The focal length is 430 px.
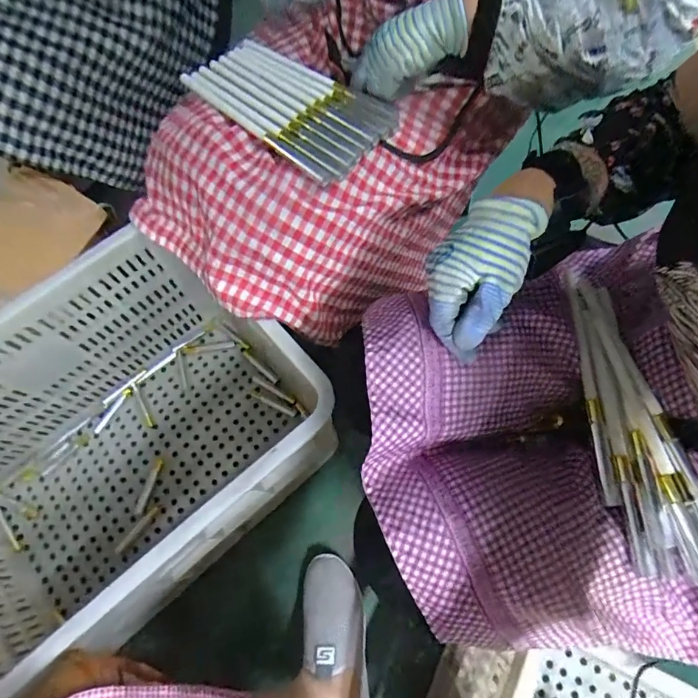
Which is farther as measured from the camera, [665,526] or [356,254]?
[356,254]

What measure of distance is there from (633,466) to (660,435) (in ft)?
0.10

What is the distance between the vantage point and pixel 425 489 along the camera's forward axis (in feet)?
1.11

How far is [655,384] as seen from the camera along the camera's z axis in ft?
1.19

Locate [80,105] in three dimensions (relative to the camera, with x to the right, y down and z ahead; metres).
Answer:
(-0.374, -0.338, 0.605)

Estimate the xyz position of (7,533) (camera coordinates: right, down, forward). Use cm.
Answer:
(-54.5, 29.5, 69.5)

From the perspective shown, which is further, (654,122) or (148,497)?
(148,497)

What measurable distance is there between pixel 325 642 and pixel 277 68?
753 mm

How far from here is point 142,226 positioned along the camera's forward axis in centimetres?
55.1

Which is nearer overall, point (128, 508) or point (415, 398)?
point (415, 398)

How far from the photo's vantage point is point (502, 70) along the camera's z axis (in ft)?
1.53

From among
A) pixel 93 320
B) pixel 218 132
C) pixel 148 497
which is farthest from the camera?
pixel 148 497

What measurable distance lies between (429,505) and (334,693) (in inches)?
15.57

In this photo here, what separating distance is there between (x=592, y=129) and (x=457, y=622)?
398mm

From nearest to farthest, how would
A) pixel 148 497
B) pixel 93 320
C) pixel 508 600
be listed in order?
pixel 508 600
pixel 93 320
pixel 148 497

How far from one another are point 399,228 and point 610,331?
26.5cm

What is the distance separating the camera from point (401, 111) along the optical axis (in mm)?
511

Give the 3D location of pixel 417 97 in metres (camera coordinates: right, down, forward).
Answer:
(0.082, -0.299, 0.516)

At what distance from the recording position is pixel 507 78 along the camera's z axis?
474mm

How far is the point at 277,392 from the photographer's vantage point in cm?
76.7

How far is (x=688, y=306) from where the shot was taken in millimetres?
260

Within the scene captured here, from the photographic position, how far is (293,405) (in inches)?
29.75

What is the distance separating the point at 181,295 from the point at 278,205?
332 mm
